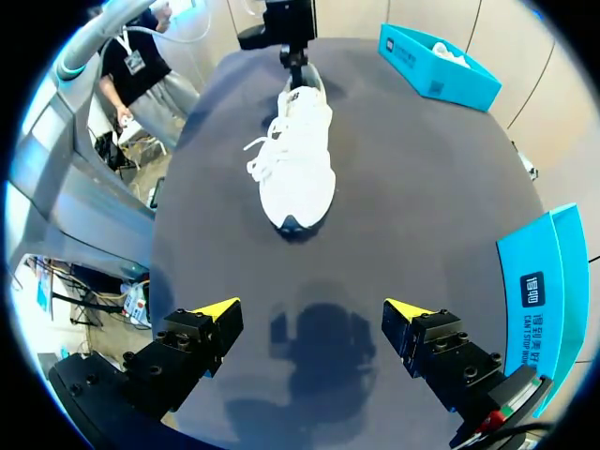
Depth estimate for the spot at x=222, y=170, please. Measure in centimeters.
Looks like 32.5 centimeters.
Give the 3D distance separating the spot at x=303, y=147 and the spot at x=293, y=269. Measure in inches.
6.4 inches
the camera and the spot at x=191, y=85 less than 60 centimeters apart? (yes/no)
No.
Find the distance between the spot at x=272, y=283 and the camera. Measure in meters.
Depth: 0.255 meters.
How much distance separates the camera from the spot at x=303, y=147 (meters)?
The depth is 0.240 meters.
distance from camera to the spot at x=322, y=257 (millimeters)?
I'd estimate 263 millimeters.
